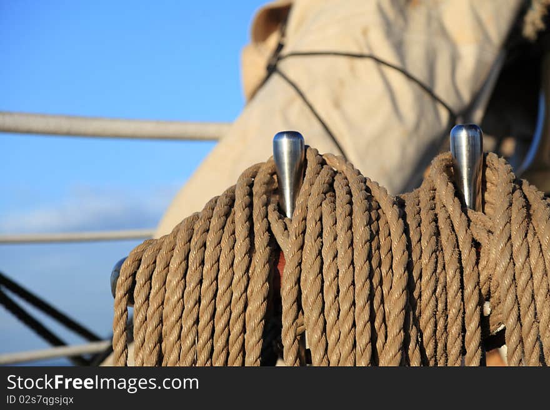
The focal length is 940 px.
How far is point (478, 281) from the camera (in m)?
1.203
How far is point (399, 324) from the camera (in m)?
1.171
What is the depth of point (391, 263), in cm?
119.2
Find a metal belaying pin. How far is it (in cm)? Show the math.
Pixel: (289, 167)
Endpoints: (289, 131), (289, 217)
Apparent span = 217 − 131 = 86 px
Physical span ≈ 11.5 cm
Depth = focal length × physical span / apparent span = 940 × 11.5 / 86 = 125.7 cm
